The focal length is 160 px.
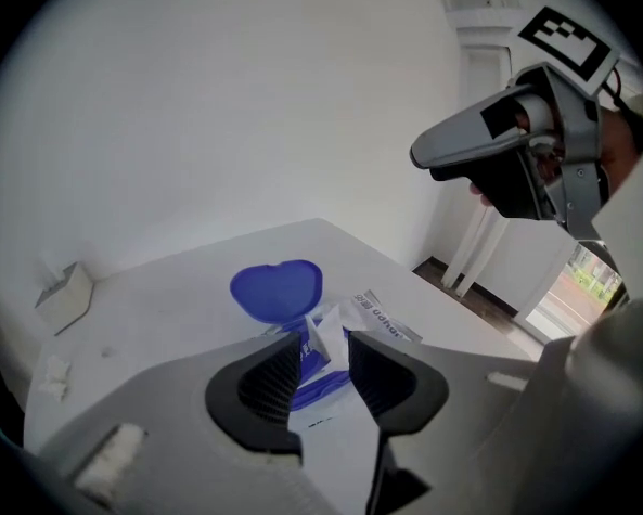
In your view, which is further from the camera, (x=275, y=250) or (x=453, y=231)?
(x=453, y=231)

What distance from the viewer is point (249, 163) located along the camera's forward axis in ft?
1.031

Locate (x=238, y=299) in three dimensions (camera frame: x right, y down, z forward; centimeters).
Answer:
(-8.2, 4.2, 14.9)

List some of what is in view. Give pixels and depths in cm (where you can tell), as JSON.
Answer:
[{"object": "table", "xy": [168, 305]}, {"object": "raised wet wipe", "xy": [324, 329]}, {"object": "pack", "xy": [381, 318], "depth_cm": 18.3}]

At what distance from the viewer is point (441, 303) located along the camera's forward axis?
22.8cm

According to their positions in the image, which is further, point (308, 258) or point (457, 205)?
point (457, 205)

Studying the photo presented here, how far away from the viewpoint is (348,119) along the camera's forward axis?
37.9 cm

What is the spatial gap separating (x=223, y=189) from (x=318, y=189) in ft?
0.828

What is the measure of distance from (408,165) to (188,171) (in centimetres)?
79.8

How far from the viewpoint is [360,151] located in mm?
459

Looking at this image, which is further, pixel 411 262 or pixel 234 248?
pixel 411 262

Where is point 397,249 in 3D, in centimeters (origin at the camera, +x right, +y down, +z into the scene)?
(47.0, -4.6, 95.8)

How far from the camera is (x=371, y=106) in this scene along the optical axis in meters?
0.388

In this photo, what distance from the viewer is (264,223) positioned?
1.350 feet

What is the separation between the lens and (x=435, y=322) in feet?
0.656

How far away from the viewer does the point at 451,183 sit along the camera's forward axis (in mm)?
1034

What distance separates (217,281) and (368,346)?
272 millimetres

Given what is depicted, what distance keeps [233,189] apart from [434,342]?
1.504 ft
